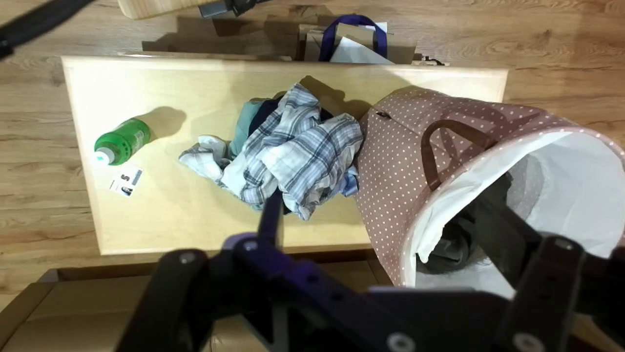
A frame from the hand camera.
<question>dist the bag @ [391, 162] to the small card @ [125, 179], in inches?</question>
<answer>25.3 inches</answer>
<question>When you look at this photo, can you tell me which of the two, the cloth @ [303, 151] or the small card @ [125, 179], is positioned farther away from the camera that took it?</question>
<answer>the small card</answer>
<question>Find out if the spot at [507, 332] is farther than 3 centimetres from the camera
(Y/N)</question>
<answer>Y</answer>
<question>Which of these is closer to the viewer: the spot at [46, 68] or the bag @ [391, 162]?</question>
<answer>the bag @ [391, 162]</answer>
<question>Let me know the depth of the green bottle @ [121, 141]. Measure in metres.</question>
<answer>0.710 metres</answer>
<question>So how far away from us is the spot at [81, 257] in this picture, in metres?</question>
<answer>1.535 metres</answer>
